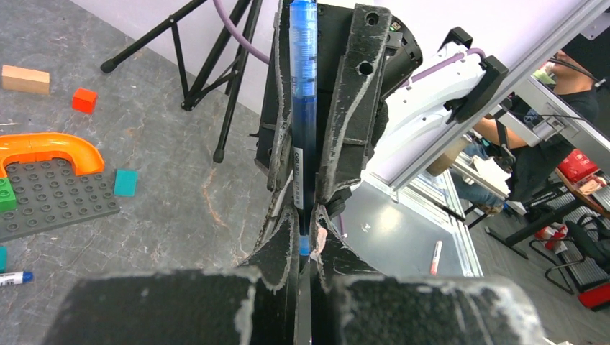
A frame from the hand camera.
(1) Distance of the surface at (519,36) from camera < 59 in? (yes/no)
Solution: Yes
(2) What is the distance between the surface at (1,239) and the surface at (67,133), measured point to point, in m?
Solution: 0.18 m
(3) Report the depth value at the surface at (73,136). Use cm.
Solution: 41 cm
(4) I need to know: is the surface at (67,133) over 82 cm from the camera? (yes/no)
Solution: No
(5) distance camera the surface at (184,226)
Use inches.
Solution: 18 in
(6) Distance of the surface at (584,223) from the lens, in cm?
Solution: 316 cm
